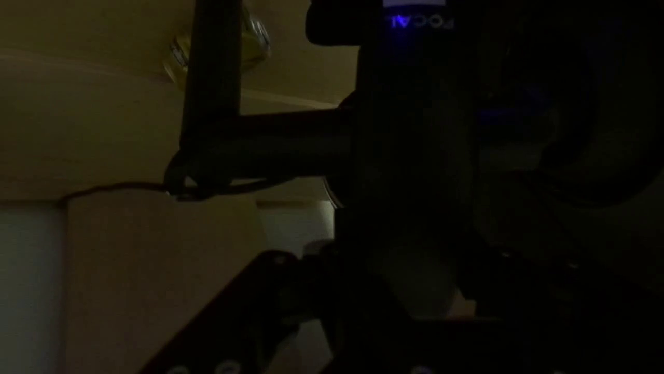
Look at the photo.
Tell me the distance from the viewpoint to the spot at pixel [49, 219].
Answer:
57.8 centimeters.
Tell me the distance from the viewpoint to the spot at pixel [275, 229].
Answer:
71.7 centimeters.
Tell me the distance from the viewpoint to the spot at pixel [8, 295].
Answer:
50.2 centimeters.
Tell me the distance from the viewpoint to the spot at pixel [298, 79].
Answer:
56.0 centimeters.
